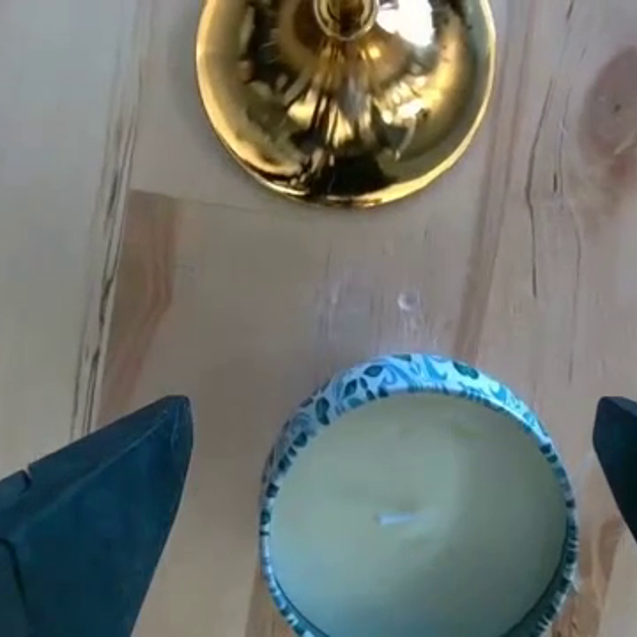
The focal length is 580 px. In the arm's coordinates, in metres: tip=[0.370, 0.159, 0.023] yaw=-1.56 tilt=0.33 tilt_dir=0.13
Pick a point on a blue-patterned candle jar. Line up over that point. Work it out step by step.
Blue-patterned candle jar: at (414, 492)
Spot straight below the gripper: (406, 416)
Offset right in the picture ≈ 0.002 m
Offset up in the picture ≈ -0.016 m
Picture right, in the arm's axes = (cos(yaw), sin(yaw)) = (cos(-1.56), sin(-1.56)) = (0.011, -1.000)
Picture up, in the arm's axes = (-sin(yaw), cos(yaw)) = (1.000, 0.011)
Move = offset right × picture right + offset up × picture up = 0.002 × (0.011, -1.000) + (-0.016) × (1.000, 0.011) = (-0.016, -0.002) m
Goal = tip + move = (0.370, 0.159) + (-0.016, -0.002) = (0.354, 0.157) m
Length of the move = √((-0.016)² + (-0.002)²) = 0.016 m
Lined up already (within 0.02 m)? 0.016 < 0.02, so yes
